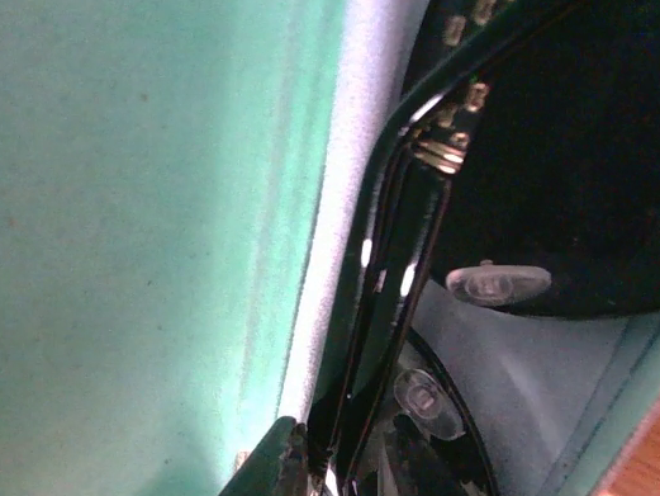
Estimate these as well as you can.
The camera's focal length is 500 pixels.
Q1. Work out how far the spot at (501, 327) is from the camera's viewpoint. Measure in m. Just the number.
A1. 0.092

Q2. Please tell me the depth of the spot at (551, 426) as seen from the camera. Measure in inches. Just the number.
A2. 3.6

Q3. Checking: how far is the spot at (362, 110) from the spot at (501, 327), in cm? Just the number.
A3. 4.7

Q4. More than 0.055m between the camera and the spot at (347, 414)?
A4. Yes.

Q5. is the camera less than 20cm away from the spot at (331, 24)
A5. Yes.

